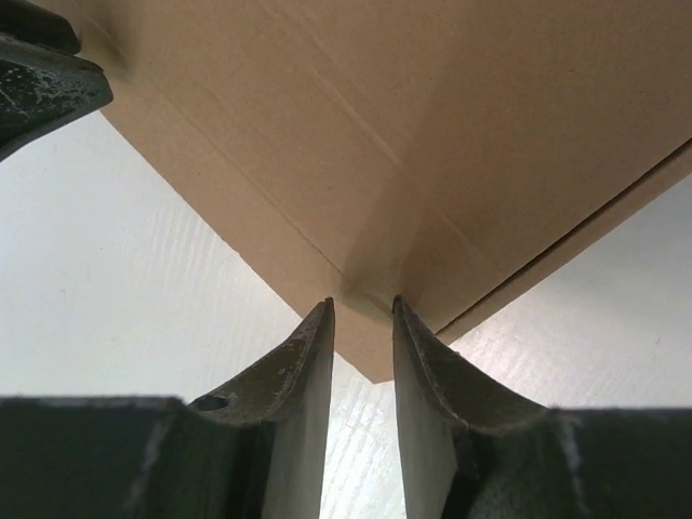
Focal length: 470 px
If I'm looking through this camera, how far away is the spot at (385,318)? Measure in cm. Number only.
15.9

Please report the distance between the lens and the spot at (40,68). Measure in cm. Number only.
13.1

Depth estimate for the spot at (197,196), please. Measure in cm. Number only.
17.2

